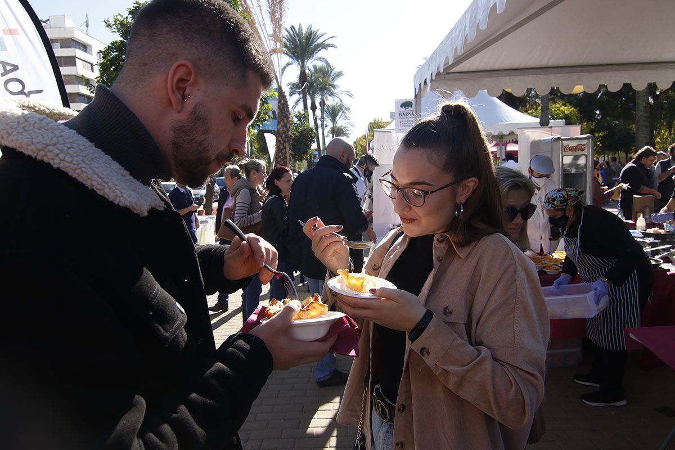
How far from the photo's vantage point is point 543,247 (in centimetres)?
685

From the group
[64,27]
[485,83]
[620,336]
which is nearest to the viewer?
[620,336]

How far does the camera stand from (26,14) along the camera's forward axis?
9.25 feet

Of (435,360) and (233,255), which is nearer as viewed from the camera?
(435,360)

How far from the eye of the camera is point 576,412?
399 cm

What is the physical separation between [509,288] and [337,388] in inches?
143

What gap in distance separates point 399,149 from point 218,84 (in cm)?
87

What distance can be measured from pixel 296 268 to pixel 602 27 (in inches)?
202

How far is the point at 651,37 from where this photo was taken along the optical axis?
5766mm

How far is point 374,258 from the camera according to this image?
2.20 m

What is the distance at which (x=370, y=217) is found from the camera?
1413 cm

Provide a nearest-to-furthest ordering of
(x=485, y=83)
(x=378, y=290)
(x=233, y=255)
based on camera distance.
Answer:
(x=378, y=290) → (x=233, y=255) → (x=485, y=83)

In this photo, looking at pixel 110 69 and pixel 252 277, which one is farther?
pixel 110 69

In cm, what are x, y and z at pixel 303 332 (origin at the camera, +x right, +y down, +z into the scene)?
(-12, 37, 144)

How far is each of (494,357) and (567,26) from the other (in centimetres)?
549

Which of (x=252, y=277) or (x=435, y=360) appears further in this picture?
(x=252, y=277)

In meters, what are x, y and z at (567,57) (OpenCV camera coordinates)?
(3.68, -2.68, 6.57)

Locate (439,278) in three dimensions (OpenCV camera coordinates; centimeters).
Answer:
(43, 22, 173)

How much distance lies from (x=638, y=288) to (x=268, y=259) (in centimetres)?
375

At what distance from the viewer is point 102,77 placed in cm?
1080

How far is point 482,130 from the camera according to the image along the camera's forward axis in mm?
1791

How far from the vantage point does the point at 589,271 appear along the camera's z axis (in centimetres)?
409

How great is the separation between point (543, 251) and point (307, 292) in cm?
426
